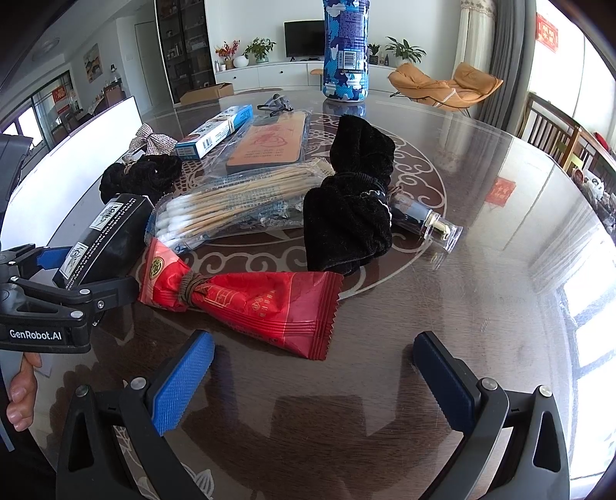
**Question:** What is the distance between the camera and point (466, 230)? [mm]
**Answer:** Approximately 157 mm

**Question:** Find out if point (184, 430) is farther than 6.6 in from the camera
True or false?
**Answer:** False

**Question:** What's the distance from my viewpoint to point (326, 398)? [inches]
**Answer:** Approximately 3.8 in

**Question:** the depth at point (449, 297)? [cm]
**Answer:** Approximately 12.4 cm

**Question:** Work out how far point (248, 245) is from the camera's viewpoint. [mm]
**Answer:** Approximately 151 mm

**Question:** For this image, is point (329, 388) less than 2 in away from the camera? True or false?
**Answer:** False

